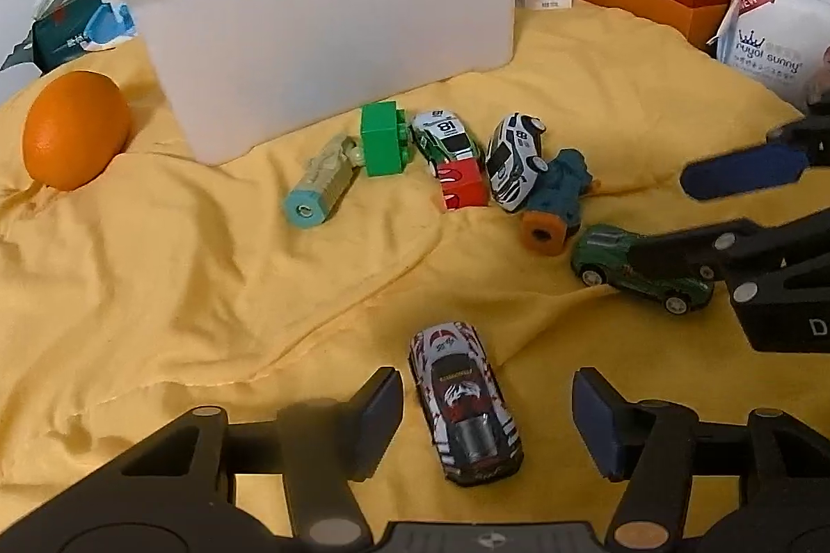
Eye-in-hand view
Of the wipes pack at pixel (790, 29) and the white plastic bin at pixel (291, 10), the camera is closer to the white plastic bin.
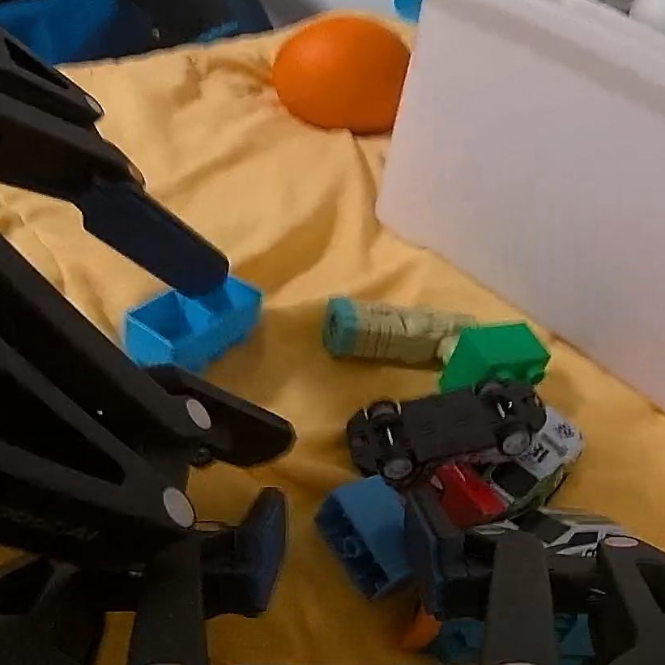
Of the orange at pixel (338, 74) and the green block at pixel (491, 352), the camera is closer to the green block.
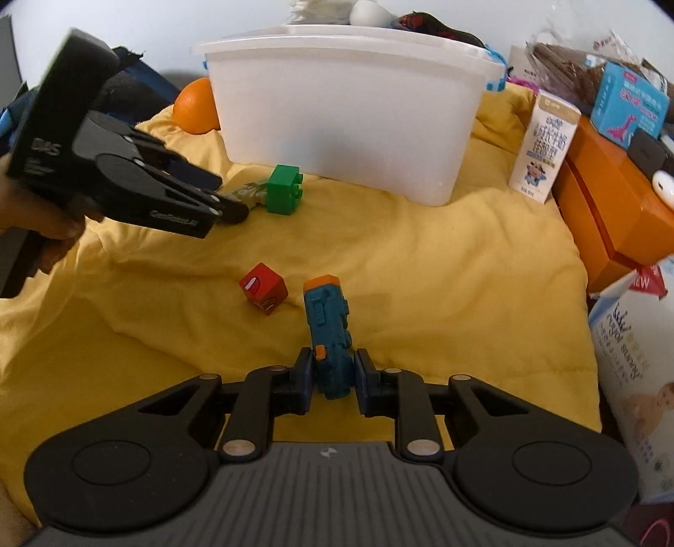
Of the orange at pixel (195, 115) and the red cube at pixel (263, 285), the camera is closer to the red cube.
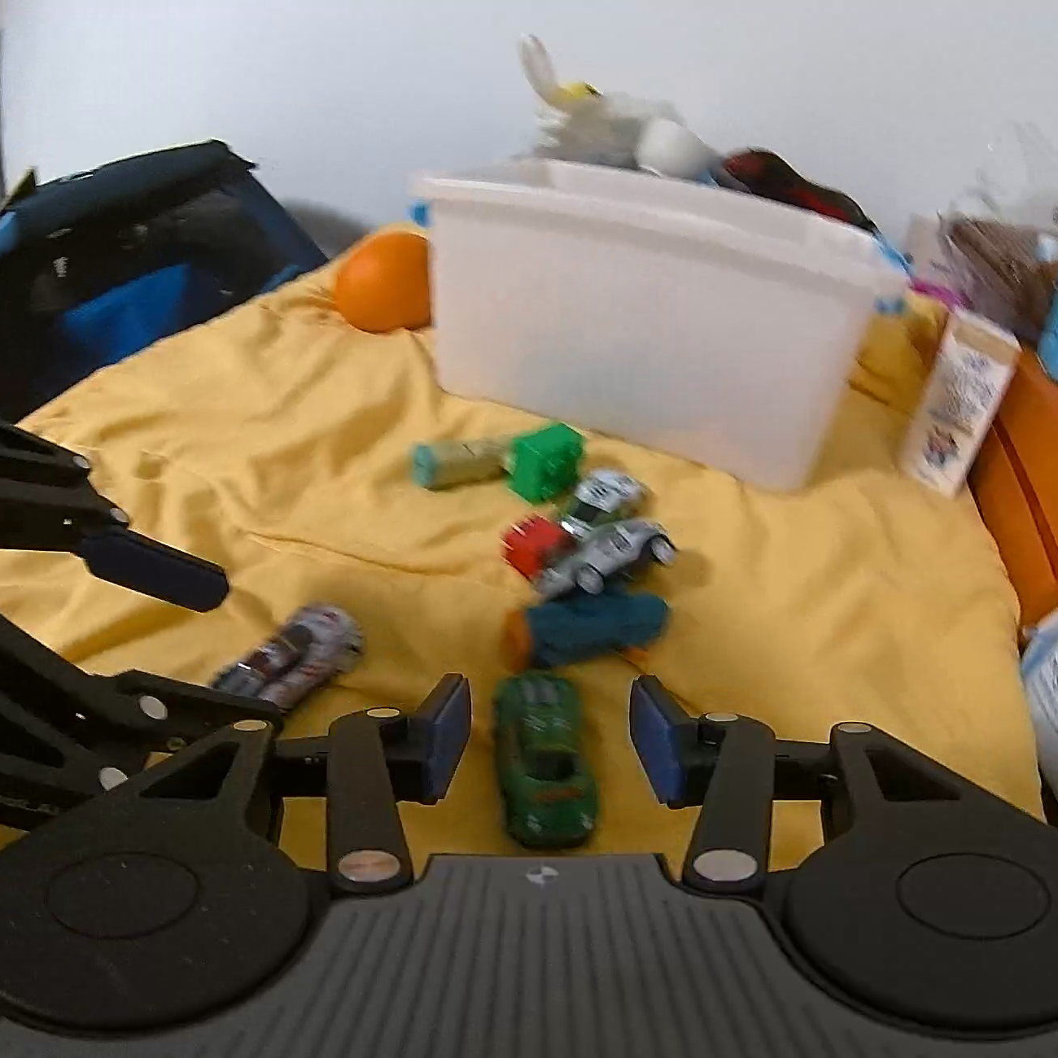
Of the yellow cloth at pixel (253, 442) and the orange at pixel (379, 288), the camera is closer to the yellow cloth.
